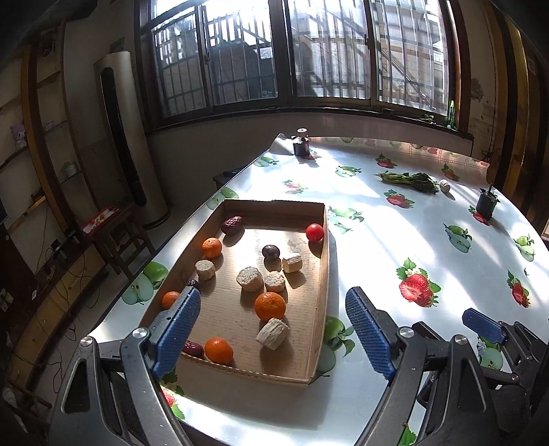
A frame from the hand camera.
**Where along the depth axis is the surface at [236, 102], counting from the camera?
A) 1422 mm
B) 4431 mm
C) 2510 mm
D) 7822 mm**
A

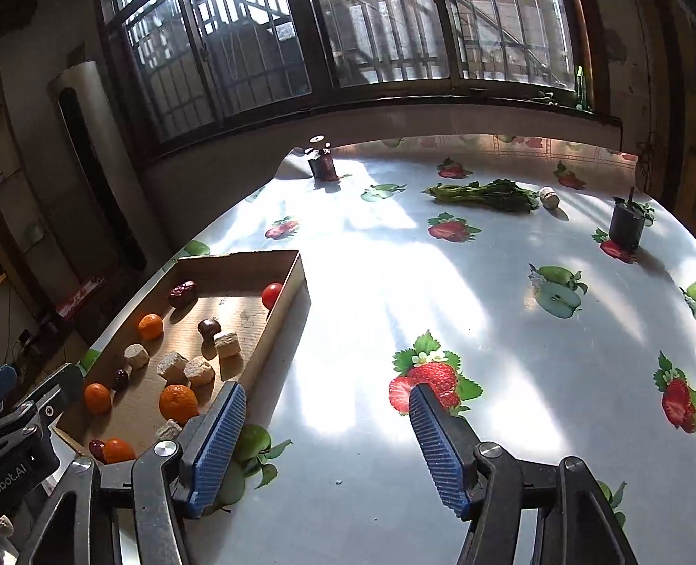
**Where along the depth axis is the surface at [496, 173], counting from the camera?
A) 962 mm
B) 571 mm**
B

